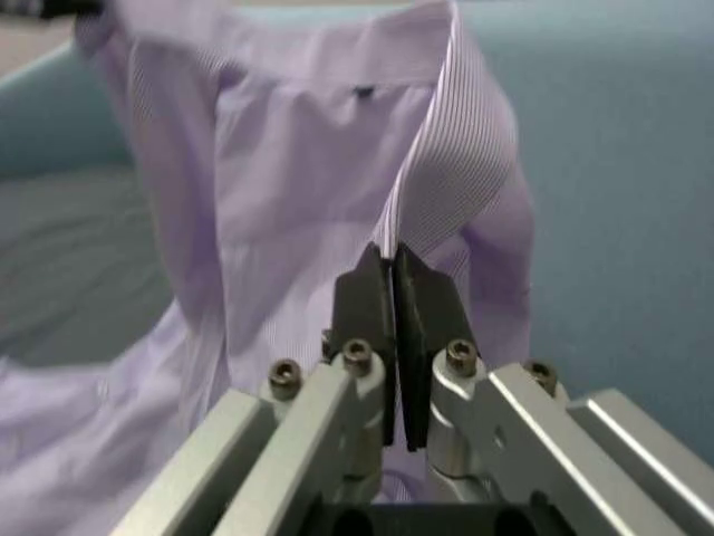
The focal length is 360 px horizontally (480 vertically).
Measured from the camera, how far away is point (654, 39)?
1.151 ft

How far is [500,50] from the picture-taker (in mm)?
443

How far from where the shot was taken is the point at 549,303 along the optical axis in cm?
45.5

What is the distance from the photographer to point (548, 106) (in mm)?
419

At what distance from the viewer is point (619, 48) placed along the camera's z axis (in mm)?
368

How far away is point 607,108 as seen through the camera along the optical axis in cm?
38.2

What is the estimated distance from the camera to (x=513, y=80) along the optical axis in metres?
0.439

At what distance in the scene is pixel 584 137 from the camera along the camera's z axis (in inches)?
15.82

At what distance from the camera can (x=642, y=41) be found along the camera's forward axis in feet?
1.172
